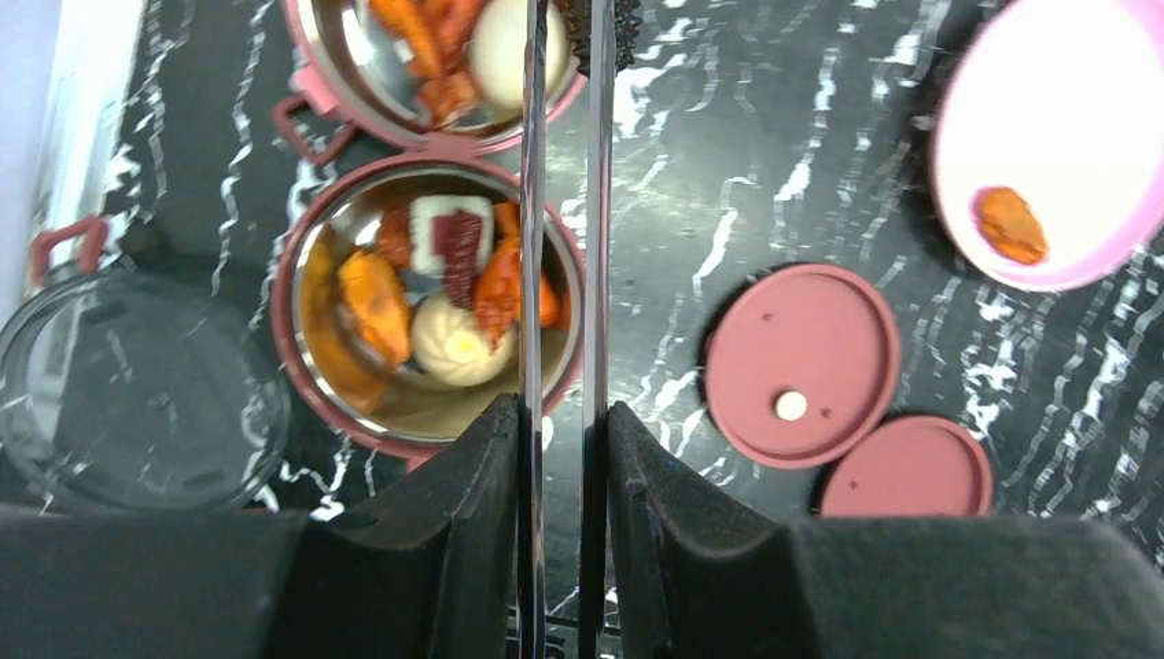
1. Is it a mistake to try to cover the food near 1008,225 with a cloth cut exactly to the outline of the food-filled bowl near 398,374?
No
2. Say someone nudges the food near 1008,225 straight toward the middle of the picture. Would it slide left or right?
Left
3. With the photo rotated by two full turns, is the food near 1008,225 to the right or left of the white egg near 498,33?
Right
4. Which side should I shove the food-filled bowl near 398,374 from, left or right, so it slides out of the frame across the more distant side edge?
Left
5. Which of the food near 1008,225 or the food-filled bowl near 398,374 would a compact lightbox more easily hold for photographing?
The food
